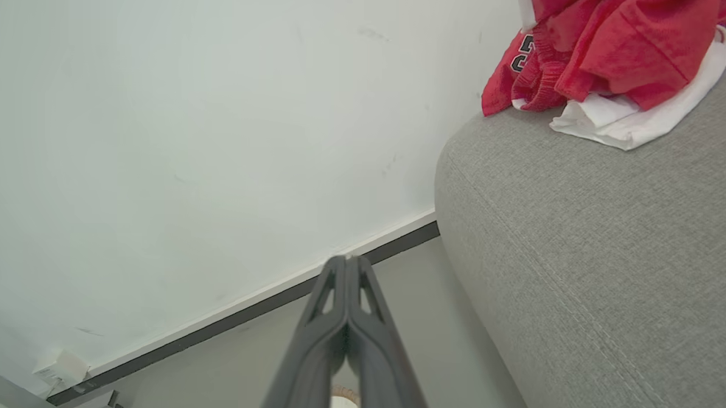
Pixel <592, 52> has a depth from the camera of 25.2 cm.
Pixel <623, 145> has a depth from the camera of 25.4 cm.
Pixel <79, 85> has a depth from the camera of 58.0 cm.
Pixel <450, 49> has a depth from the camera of 63.2 cm.
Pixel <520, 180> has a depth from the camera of 30.6 cm.
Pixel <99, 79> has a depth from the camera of 58.1 cm.
